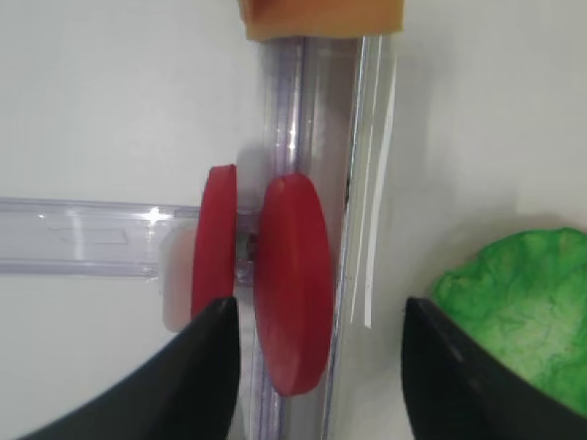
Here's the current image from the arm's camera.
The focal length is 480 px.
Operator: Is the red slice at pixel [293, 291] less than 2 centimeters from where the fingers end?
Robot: No.
